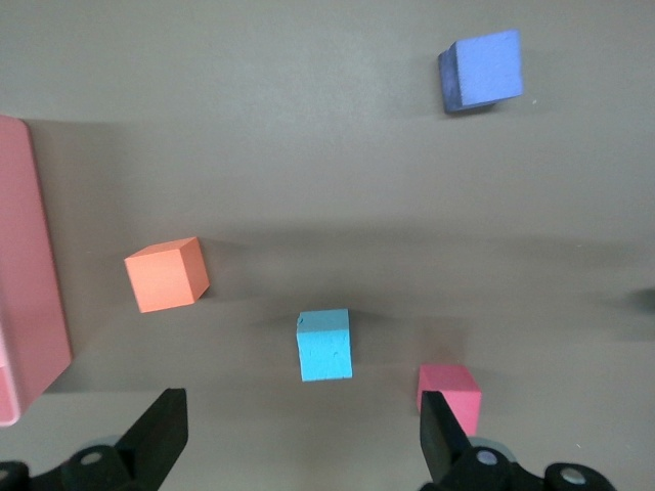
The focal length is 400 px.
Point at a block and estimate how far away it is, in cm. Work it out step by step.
Position in the image: (167, 271)
Edges: (132, 284), (204, 266)
Size in the image = sqrt((204 - 132)^2 + (284 - 266)^2) = 74 px
True size ≈ 7.9 cm
Distance = focal length * true size / size in the image = 400 * 7.9 / 74 = 42.7 cm
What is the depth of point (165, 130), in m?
0.438
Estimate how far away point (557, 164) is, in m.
0.451
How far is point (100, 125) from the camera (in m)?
0.436
